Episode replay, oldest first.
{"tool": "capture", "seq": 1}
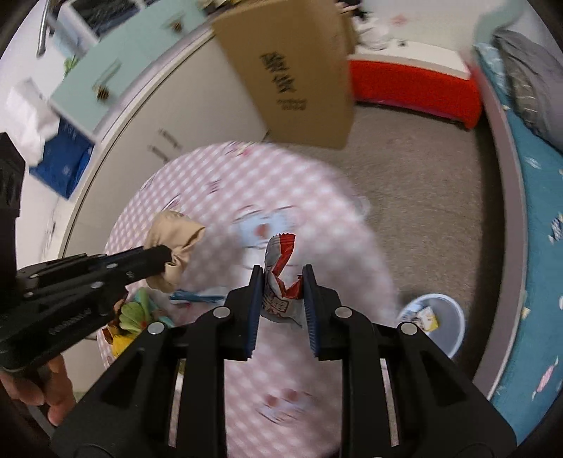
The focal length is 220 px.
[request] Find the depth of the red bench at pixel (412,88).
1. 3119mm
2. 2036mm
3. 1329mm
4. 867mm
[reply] 4. 867mm
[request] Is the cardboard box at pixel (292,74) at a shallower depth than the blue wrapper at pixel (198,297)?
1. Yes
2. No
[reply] 2. No
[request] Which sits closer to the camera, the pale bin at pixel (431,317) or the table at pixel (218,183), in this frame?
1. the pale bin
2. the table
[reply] 2. the table
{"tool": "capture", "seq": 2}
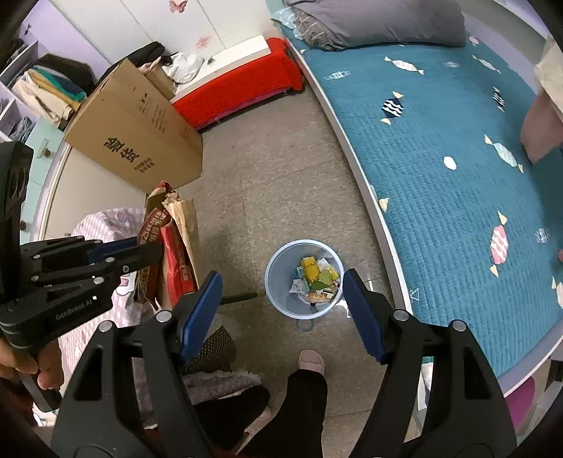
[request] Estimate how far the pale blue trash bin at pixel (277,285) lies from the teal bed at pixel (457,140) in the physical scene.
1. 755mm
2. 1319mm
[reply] 1. 755mm
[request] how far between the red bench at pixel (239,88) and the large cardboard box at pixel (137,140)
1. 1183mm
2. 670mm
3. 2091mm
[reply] 2. 670mm
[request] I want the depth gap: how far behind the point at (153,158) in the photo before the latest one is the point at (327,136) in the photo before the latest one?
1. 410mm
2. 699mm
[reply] 1. 410mm
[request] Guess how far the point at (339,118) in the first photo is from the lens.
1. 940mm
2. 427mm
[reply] 1. 940mm
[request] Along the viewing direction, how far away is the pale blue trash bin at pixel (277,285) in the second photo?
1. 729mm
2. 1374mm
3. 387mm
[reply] 1. 729mm
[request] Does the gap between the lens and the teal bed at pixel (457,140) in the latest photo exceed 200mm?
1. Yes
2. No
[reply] 1. Yes
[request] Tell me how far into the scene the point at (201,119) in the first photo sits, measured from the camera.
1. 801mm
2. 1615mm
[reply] 1. 801mm
